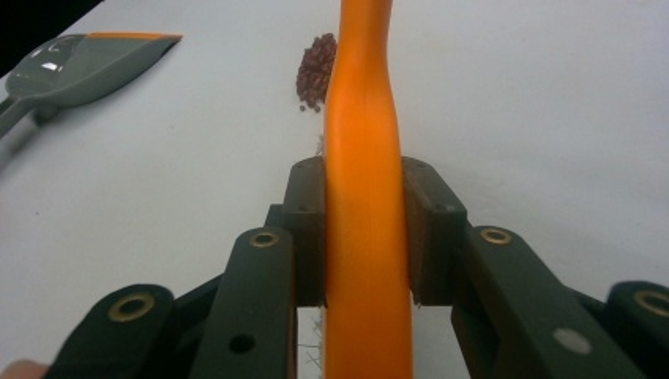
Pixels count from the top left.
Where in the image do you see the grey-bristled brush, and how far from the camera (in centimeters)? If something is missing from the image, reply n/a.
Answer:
(363, 142), 8 cm
